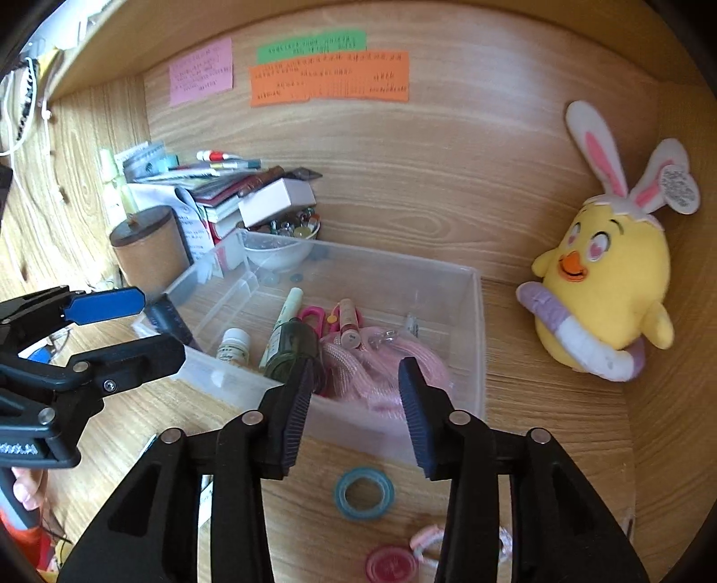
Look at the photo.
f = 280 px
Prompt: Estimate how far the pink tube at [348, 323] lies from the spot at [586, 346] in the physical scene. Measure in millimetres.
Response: 203

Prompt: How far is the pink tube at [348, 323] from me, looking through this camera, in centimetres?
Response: 23.4

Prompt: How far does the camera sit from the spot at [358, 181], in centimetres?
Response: 32.6

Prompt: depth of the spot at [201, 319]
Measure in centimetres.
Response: 25.2

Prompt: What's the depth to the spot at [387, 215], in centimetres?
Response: 34.2

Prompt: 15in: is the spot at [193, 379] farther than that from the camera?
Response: No

